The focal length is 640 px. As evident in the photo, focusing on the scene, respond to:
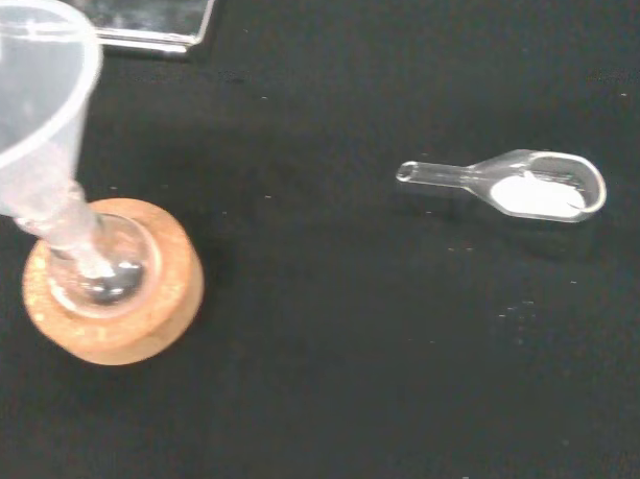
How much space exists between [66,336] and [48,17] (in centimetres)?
14.7

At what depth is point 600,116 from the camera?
1.228 feet

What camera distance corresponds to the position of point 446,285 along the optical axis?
0.332m

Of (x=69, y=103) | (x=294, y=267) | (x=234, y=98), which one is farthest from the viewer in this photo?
(x=234, y=98)

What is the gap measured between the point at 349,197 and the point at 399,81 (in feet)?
0.284

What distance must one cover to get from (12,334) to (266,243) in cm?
13.6

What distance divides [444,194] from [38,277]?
213mm

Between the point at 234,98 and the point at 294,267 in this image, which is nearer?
the point at 294,267

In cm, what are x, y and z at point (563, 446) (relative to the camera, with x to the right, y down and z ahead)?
(11.2, 9.5, 29.7)

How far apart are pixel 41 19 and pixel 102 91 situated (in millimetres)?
179

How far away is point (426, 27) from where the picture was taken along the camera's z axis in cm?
40.7

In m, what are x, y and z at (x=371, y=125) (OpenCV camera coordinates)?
(0.030, -0.067, 0.376)

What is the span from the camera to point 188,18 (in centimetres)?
41.4

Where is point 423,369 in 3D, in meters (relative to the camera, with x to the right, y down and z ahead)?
(0.051, 0.064, 0.313)

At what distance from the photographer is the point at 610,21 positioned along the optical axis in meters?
0.405

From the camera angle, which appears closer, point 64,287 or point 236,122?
point 64,287

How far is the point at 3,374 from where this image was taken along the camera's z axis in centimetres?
31.8

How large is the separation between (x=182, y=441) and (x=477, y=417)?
0.457 ft

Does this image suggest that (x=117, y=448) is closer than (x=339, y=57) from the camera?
Yes

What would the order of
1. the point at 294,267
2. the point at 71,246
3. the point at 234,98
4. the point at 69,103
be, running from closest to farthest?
the point at 69,103
the point at 71,246
the point at 294,267
the point at 234,98

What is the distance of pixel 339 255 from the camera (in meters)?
0.341

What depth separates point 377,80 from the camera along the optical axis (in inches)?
15.36

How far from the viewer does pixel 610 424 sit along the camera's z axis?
0.985ft
